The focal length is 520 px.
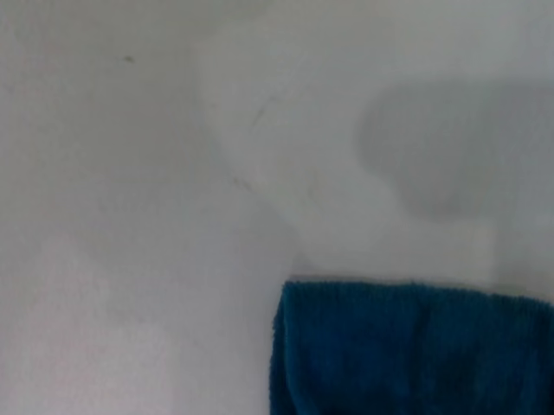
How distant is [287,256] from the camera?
0.198m

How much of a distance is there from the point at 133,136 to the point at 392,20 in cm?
10.4

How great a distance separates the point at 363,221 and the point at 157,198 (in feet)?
0.254

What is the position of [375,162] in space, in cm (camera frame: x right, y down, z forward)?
(3.5, -1.7, 19.6)

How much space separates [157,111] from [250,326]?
0.289 ft

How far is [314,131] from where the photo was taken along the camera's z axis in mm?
195

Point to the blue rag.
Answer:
(406, 351)

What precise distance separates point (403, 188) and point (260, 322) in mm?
74

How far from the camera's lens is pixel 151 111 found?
7.62 inches

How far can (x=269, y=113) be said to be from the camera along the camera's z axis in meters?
0.194

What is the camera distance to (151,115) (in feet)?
0.635

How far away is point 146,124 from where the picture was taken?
194mm

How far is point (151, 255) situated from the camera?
0.197 meters

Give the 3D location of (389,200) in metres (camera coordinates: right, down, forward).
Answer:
(0.040, -0.003, 0.197)

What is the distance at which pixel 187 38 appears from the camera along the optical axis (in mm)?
192
